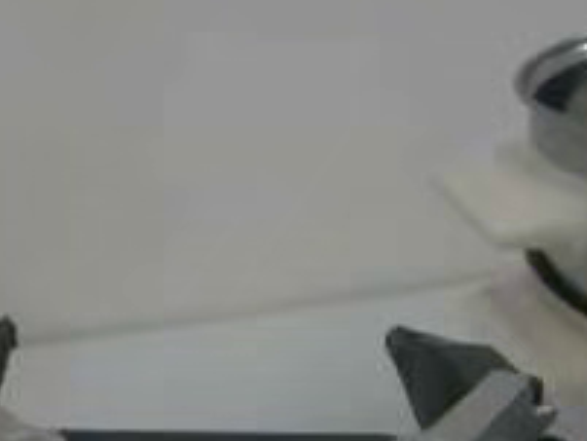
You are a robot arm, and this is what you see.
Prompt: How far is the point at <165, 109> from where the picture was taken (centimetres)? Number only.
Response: 67.7

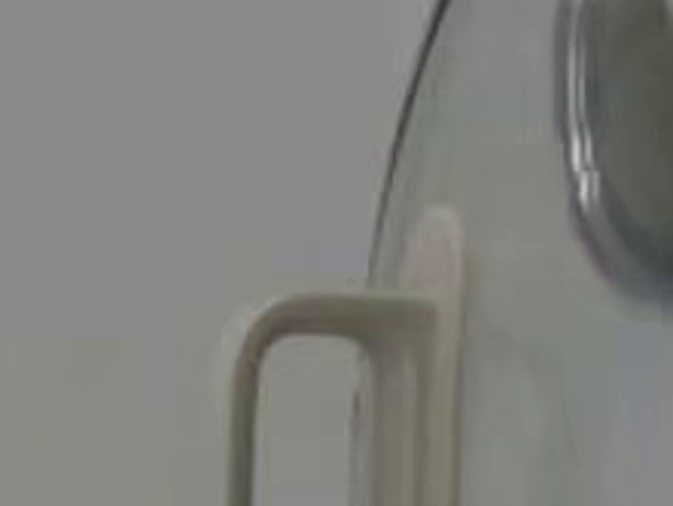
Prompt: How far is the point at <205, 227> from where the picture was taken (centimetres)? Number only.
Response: 57.3

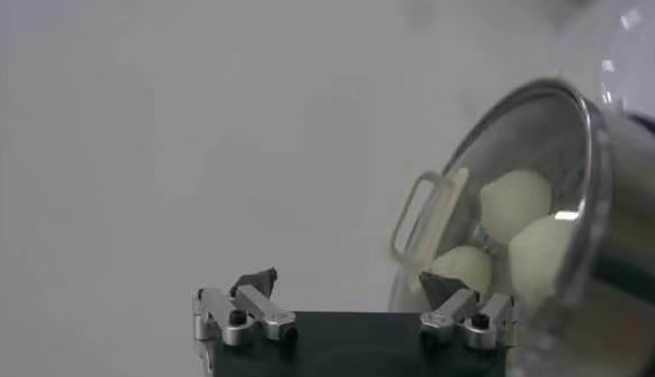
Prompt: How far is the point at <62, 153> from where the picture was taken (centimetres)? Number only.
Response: 62.2

